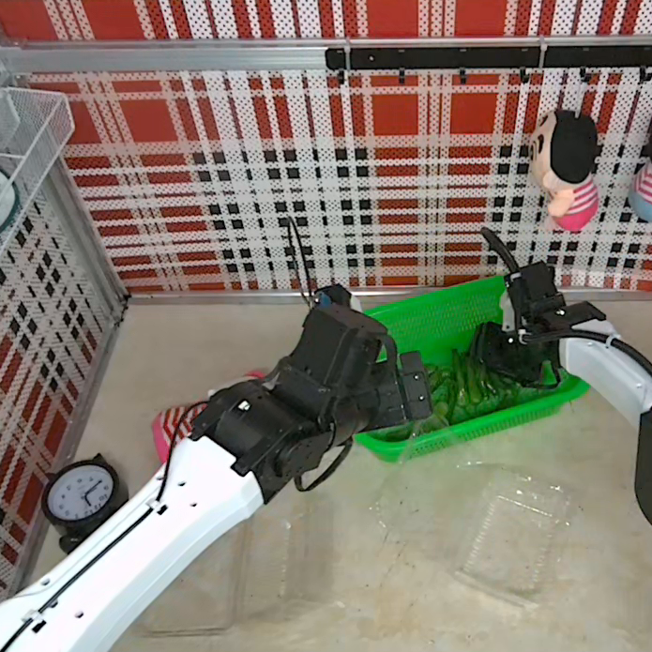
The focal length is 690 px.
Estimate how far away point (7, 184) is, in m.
0.776
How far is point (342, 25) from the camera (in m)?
0.905
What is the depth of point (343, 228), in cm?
119.4
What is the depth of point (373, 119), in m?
1.019
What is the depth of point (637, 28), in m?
0.911
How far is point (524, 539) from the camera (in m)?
0.948
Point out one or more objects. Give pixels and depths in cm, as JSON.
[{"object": "black hook rail", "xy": [458, 59], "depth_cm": 89.8}, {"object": "hanging doll pink shirt", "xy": [565, 143], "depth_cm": 96.6}]
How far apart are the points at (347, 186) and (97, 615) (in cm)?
83.3
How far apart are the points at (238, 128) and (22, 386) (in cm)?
49.3
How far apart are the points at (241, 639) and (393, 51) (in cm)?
77.4
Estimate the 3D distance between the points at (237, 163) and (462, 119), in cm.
35.4
